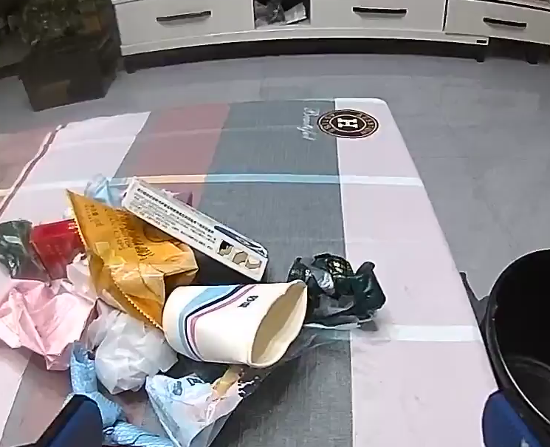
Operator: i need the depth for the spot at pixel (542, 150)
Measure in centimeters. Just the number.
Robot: 133.9
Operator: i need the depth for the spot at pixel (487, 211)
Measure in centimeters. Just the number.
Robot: 110.9
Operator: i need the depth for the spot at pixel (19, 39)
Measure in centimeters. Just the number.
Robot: 286.0
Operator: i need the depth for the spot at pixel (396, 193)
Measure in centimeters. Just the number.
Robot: 49.5
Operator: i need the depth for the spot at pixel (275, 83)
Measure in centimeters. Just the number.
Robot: 175.2
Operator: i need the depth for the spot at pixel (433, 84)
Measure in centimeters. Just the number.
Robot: 171.1
